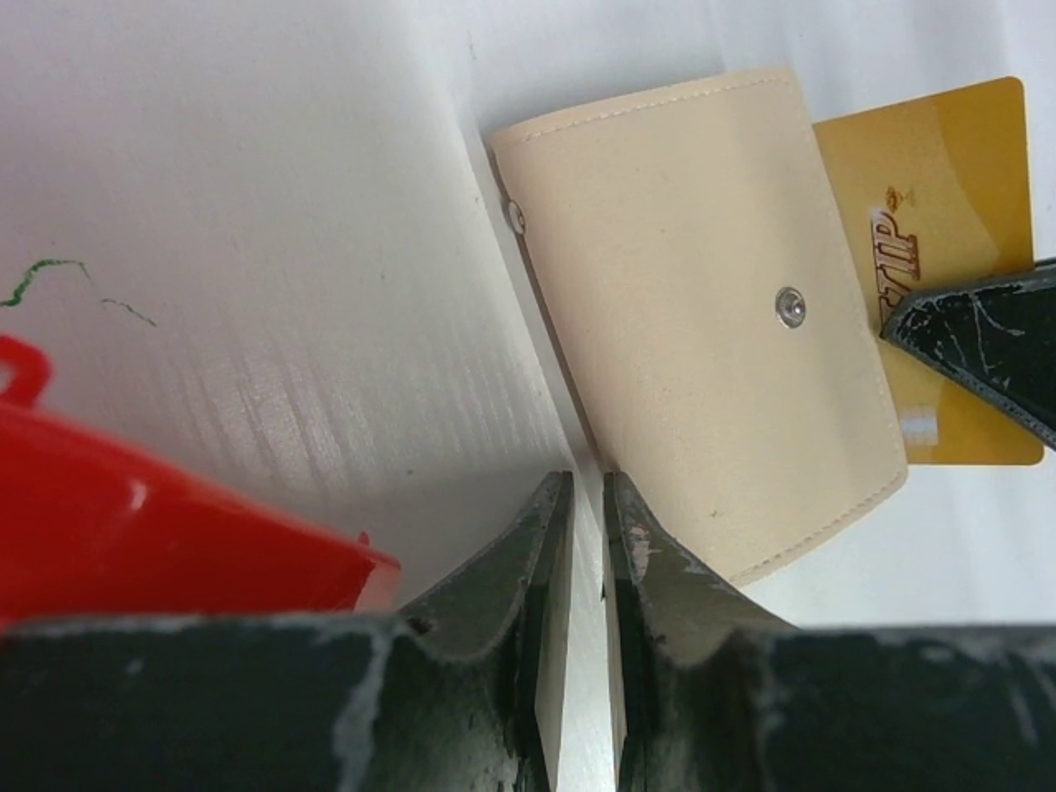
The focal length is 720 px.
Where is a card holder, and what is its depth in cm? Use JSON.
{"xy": [667, 185], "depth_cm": 14.2}
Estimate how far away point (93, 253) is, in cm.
10.3
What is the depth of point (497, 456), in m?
0.145
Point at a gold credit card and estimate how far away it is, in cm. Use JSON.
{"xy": [924, 155], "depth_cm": 15.1}
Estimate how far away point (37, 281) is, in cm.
10.0
